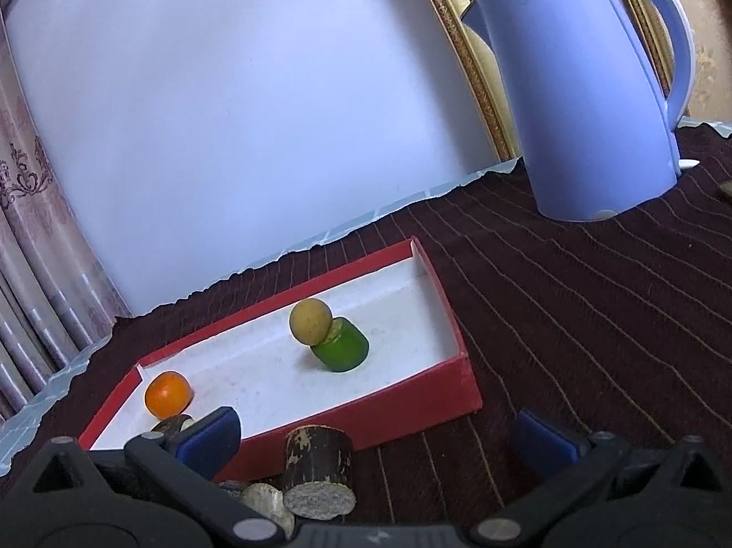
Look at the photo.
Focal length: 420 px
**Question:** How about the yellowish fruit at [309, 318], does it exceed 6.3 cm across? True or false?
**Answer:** false

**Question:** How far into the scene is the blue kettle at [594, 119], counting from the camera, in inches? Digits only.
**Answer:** 11

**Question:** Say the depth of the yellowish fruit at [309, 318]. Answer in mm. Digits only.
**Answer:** 255

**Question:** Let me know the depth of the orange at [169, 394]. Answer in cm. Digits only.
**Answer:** 31

